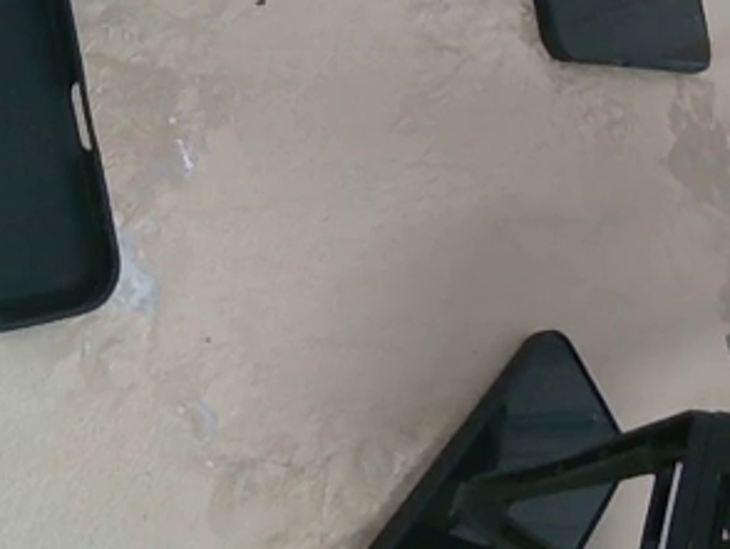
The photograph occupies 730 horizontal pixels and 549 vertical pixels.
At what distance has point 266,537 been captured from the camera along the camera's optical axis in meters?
0.293

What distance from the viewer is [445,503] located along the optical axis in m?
0.338

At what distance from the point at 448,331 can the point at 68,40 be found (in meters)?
0.172

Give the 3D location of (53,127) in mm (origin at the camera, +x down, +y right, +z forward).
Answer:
(-40, -84, 263)

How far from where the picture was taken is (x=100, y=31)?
282mm

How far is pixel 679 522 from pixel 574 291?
0.580ft

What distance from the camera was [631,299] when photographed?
45.7 cm

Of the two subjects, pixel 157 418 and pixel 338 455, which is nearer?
pixel 157 418

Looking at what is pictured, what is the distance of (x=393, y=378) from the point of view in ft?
1.116

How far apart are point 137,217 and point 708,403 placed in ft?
1.091

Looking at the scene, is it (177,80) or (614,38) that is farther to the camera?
(614,38)

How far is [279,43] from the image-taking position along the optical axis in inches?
12.94

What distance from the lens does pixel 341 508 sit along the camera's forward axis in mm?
315

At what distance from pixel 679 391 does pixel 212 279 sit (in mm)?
274

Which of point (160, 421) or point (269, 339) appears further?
point (269, 339)

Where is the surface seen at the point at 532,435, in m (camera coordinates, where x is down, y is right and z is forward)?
(0.062, 0.065, 0.377)

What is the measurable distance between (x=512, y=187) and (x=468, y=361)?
0.082m

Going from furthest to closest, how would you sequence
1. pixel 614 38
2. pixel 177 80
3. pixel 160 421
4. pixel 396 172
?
pixel 614 38, pixel 396 172, pixel 177 80, pixel 160 421

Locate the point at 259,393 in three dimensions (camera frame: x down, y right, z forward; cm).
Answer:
(3.6, -3.2, 30.0)

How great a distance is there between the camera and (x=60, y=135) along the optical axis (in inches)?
10.40

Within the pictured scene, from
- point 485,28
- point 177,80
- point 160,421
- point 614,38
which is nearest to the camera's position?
point 160,421

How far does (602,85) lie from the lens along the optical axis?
1.547 feet
